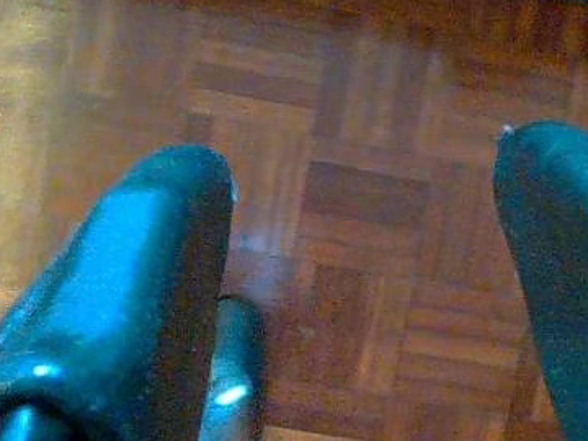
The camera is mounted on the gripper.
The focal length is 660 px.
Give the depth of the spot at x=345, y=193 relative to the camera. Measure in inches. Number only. 26.6
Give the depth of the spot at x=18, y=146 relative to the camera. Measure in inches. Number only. 26.8
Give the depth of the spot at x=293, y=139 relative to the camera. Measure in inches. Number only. 26.6
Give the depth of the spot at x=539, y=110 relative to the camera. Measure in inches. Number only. 26.1
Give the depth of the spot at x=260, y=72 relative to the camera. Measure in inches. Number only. 26.5
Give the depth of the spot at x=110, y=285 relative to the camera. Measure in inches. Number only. 2.5
